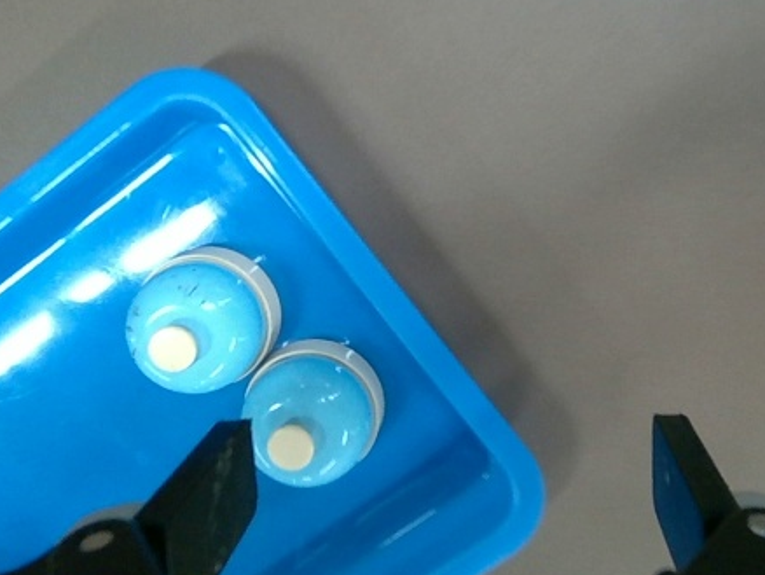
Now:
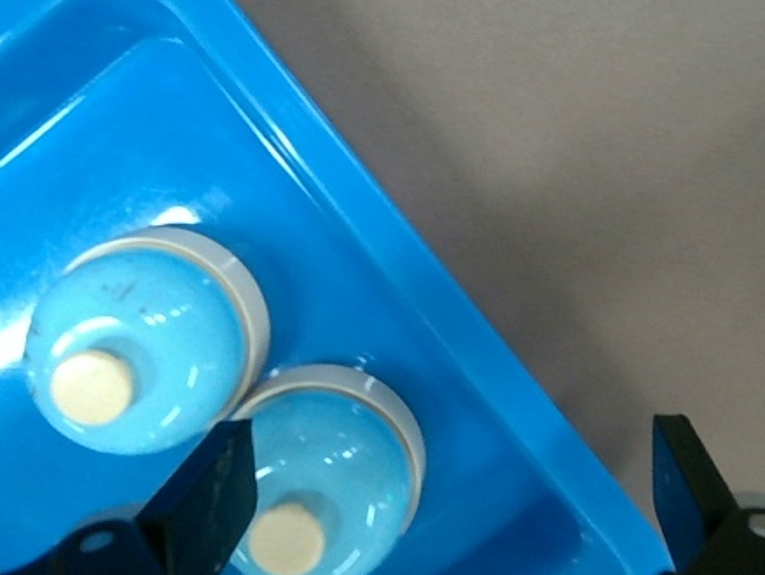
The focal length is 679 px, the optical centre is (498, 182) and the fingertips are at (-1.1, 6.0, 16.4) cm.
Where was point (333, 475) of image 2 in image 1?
[321, 410]
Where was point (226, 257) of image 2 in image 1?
[251, 266]
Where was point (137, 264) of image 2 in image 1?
[198, 272]
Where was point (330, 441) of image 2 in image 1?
[320, 388]
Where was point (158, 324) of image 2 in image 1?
[211, 310]
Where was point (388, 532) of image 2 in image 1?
[356, 450]
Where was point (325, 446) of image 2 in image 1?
[317, 391]
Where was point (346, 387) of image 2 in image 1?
[332, 354]
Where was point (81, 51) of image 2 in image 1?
[161, 134]
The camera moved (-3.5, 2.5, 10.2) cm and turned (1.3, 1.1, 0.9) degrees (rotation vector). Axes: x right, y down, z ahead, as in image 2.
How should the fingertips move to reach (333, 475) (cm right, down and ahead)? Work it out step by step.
Same point in image 1: (321, 410)
Lens distortion: small
With the camera's turn undone = (321, 410) rotated by (-1.3, -1.1, -0.9) degrees = (309, 431)
Shift in y = 431 - 475 = -44 px
Pixels from centre = 431 - 182 = 249 px
Depth = (focal length * move down - pixels from centre * move ahead) / shift = (679 * 2.5 - 249 * 10.2) / (-44) = (1697.5 - 2539.8) / (-44) = -842.3 / (-44) = 19.1 cm
Right of the camera = (x - centre x) * depth / focal length = (333 - 498) * 19.1 / 679 = -4.6 cm
Down from the camera = (y - centre y) * depth / focal length = (475 - 182) * 19.1 / 679 = 8.2 cm
From the fingertips = (right, down, depth) - fingertips = (-4.6, 8.2, 19.1) - (-1.1, 6.0, 16.4) = (-3.5, 2.2, 2.7) cm
Would closing now pinch that exact spot? no
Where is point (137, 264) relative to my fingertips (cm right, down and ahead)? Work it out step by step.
Same point in image 1: (198, 272)
Lens distortion: small
With the camera's turn undone = (198, 272) rotated by (-1.3, -1.1, -0.9) degrees = (183, 293)
Shift in x = 183 - 137 = 46 px
Pixels from centre = 183 - 498 = -315 px
Depth = (focal length * move right - pixels from centre * move ahead) / shift = (679 * (-3.5) - (-315) * 10.2) / 46 = (-2376.5 - (-3213)) / 46 = 836.5 / 46 = 18.2 cm
Right of the camera = (x - centre x) * depth / focal length = (137 - 498) * 18.2 / 679 = -9.7 cm
Down from the camera = (y - centre y) * depth / focal length = (264 - 182) * 18.2 / 679 = 2.2 cm
From the fingertips = (right, down, depth) - fingertips = (-9.7, 2.2, 18.2) - (-1.1, 6.0, 16.4) = (-8.6, -3.8, 1.8) cm
Would closing now pinch that exact spot? no
